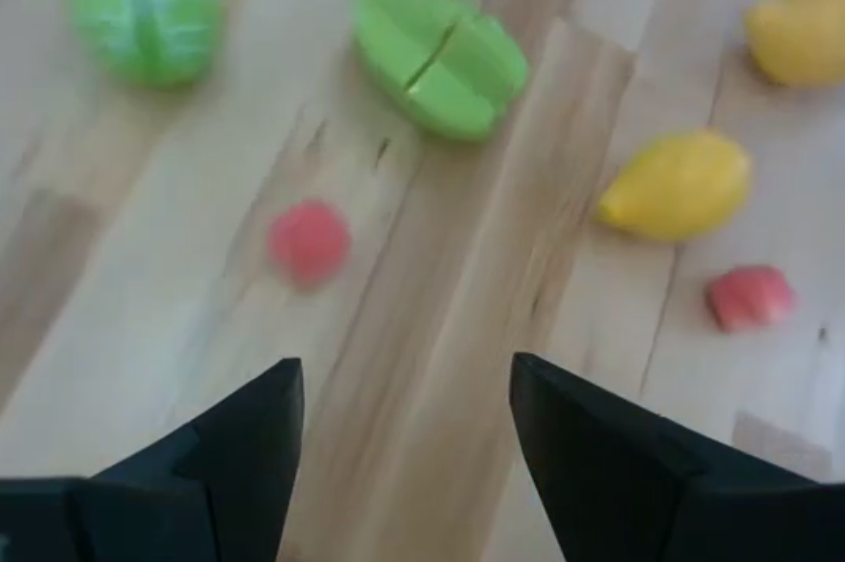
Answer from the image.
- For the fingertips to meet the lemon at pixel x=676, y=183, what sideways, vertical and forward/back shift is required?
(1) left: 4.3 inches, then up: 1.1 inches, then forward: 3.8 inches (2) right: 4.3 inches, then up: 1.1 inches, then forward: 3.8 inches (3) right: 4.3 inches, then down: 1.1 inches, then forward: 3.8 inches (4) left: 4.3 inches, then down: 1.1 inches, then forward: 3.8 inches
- (2)
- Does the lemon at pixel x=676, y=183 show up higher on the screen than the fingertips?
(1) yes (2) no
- (1)
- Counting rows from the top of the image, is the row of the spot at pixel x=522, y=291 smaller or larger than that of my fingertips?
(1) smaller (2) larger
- (1)
